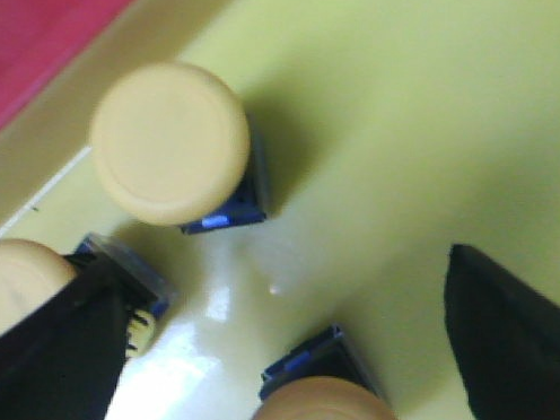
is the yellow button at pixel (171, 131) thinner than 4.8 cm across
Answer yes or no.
yes
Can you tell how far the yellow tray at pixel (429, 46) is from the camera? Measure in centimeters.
20.1 cm
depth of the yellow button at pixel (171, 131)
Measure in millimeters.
129 mm
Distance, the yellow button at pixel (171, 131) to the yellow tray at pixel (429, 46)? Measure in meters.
0.112 m
